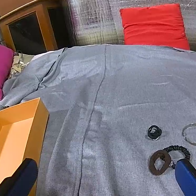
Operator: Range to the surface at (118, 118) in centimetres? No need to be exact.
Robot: 41 cm
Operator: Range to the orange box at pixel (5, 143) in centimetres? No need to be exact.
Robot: 41 cm
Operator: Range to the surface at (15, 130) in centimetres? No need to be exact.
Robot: 45 cm
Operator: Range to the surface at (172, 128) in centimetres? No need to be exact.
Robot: 34 cm
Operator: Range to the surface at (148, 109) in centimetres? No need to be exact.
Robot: 41 cm
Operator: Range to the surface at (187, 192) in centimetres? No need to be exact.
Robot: 8 cm
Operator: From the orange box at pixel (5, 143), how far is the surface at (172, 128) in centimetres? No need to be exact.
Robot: 45 cm
